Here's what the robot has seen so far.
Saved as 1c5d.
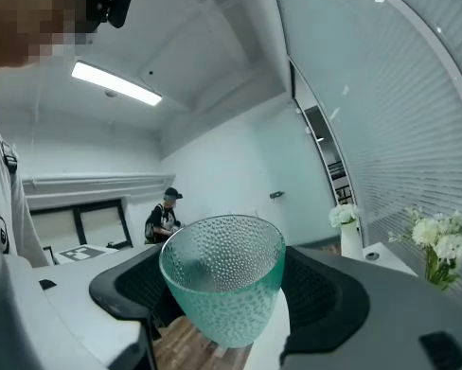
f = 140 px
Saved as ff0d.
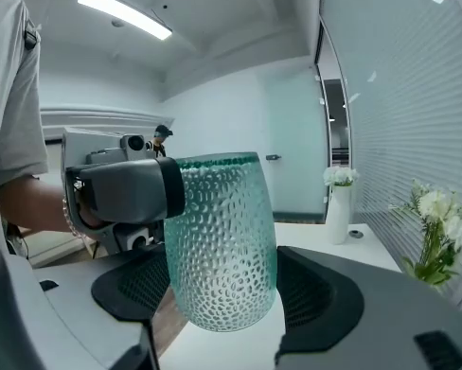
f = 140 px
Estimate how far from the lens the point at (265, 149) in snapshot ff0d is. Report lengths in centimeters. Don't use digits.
Two hundred fourteen centimetres
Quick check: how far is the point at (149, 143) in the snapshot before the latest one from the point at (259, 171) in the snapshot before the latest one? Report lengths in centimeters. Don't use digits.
Two hundred sixty-three centimetres
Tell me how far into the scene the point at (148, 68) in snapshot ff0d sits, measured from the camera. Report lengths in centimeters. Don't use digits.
Two hundred twenty-three centimetres
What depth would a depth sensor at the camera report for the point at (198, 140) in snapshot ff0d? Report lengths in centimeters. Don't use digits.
Two hundred sixty centimetres
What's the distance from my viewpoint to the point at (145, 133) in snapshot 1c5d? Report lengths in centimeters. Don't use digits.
Two hundred ninety-three centimetres
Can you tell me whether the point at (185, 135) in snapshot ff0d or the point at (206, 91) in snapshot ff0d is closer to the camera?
The point at (206, 91) in snapshot ff0d
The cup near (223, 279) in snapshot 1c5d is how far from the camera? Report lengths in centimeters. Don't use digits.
Ten centimetres
